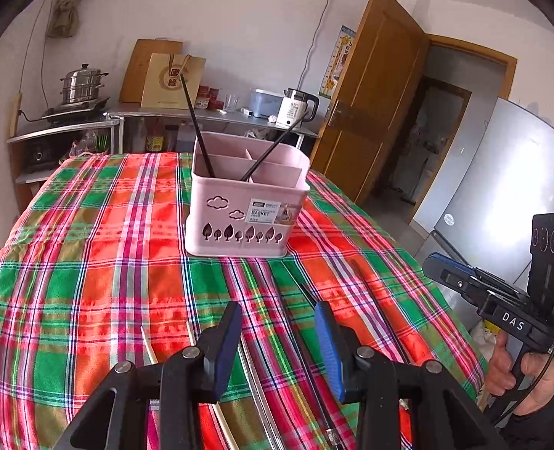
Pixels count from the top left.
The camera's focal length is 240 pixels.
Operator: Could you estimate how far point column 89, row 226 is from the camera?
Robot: approximately 26.4 cm
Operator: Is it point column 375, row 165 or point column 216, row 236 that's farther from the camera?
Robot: point column 375, row 165
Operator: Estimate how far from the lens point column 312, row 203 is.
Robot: approximately 52.9 cm
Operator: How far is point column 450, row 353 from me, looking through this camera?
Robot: approximately 25.2 cm
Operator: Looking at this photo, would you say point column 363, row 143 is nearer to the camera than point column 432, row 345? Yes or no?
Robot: no
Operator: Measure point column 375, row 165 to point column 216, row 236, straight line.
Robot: approximately 185.4 cm
